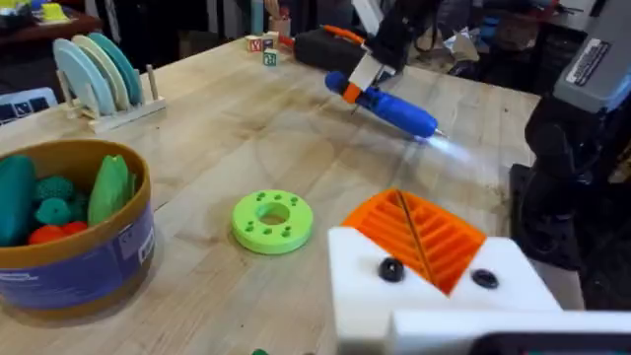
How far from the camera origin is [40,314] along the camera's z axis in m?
0.28

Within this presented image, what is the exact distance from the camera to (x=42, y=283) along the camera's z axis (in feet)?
0.81

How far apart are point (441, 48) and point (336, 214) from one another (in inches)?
50.52

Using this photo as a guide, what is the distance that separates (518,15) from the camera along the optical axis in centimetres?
161.0

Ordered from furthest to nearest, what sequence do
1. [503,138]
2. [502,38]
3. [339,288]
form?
1. [502,38]
2. [503,138]
3. [339,288]

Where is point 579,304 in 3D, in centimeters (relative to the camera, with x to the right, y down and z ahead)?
(26.4, 12.2, 35.6)

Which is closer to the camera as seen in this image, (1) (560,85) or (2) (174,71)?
(1) (560,85)

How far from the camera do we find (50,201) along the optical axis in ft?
0.96

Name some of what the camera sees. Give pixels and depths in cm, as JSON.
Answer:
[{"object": "bright green disc", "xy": [271, 219], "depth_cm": 40.7}, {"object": "blue-walled bucket", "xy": [74, 261], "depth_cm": 24.7}]

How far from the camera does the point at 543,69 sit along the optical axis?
157.7cm

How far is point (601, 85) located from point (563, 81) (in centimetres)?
3.3

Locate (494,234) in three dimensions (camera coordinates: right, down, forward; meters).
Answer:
(0.218, 0.064, 0.430)

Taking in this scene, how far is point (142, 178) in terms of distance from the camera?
0.31 meters

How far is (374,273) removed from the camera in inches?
4.39

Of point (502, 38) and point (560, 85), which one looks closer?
point (560, 85)

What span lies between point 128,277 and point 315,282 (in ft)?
0.53

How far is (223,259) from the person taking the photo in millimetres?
357

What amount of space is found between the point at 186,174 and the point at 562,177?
44.5 centimetres
